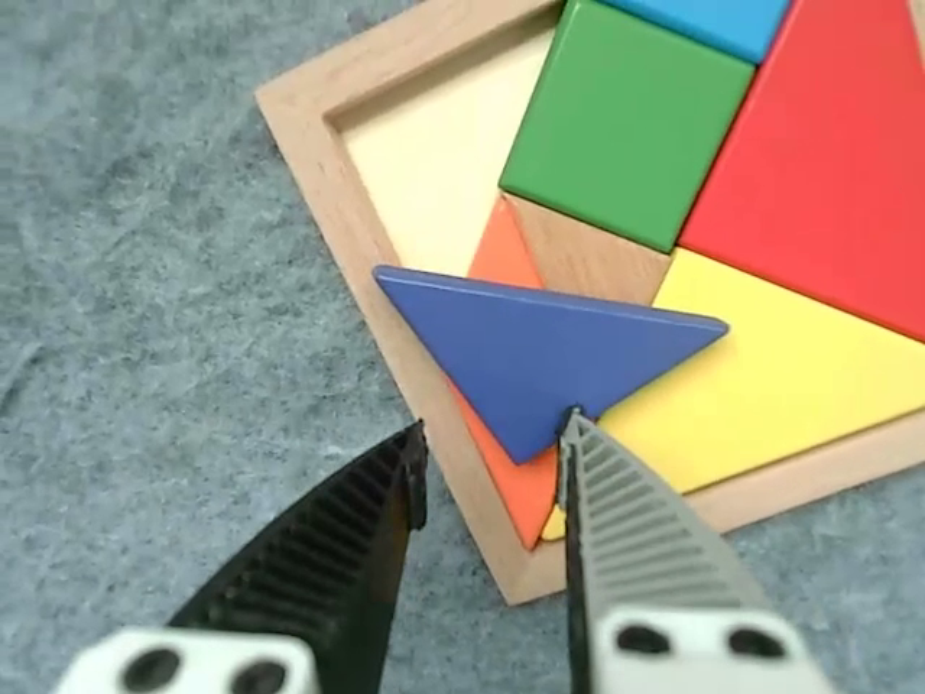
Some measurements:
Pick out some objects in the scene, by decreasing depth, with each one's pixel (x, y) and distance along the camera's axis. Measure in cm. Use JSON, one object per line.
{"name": "yellow triangle block", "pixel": [554, 529], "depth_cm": 14.2}
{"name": "orange triangle block", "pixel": [528, 490], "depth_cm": 14.0}
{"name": "yellow triangle block", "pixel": [792, 373], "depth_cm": 12.9}
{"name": "wooden puzzle tray", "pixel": [396, 138], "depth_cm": 12.6}
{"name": "blue triangle block", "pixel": [522, 357], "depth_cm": 12.4}
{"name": "red triangle block", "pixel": [815, 190], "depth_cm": 11.9}
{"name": "green square block", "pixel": [623, 125], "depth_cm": 11.8}

